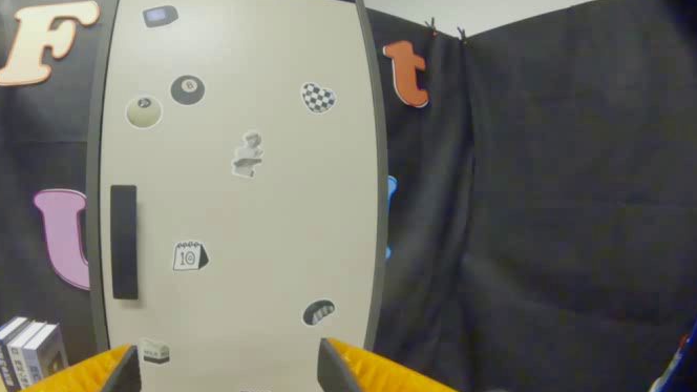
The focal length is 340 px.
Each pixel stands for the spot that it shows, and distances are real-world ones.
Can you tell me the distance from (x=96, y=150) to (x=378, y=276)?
0.410 m

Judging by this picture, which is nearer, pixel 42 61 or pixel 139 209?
pixel 139 209

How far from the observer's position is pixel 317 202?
42.7 cm

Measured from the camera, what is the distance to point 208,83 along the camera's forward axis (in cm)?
36.9

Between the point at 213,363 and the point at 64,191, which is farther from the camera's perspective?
the point at 64,191

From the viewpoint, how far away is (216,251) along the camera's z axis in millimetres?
373

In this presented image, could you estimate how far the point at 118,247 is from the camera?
31.5 centimetres

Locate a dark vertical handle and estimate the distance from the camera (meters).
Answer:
(124,242), 0.318 meters

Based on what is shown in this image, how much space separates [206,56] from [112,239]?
280mm

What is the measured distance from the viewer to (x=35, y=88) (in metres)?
0.554

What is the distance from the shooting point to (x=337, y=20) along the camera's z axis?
44.7 centimetres

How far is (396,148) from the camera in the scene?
3.724ft

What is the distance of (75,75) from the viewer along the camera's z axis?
1.987 feet

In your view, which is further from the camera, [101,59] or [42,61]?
[42,61]

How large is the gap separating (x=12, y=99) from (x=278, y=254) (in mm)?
829

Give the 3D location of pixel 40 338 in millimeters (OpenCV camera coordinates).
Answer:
(-578, 334, 417)

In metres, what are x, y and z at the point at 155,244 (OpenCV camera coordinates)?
(-0.215, 0.063, 0.342)

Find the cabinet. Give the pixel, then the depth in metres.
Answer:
[238,210], 0.384 metres

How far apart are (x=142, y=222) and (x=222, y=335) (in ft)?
0.633
